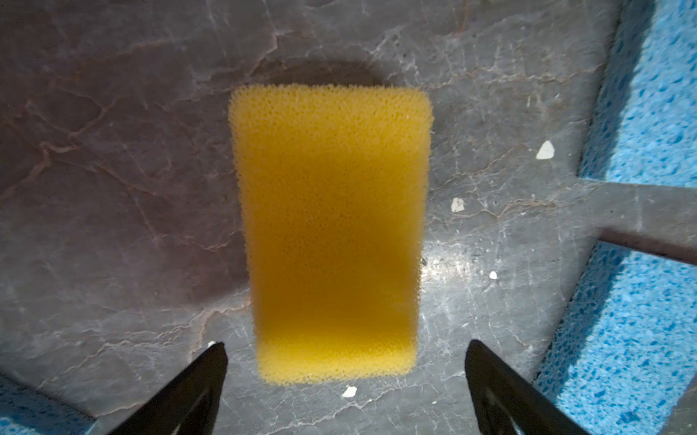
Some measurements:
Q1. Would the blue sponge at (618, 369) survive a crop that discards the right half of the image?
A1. No.

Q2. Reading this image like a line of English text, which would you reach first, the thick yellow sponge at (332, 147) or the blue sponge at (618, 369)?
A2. The thick yellow sponge.

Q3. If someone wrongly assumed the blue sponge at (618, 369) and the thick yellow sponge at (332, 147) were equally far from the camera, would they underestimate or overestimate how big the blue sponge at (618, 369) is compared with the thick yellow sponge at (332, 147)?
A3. Underestimate.

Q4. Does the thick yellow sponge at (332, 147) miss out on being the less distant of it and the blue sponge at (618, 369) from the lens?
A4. No.

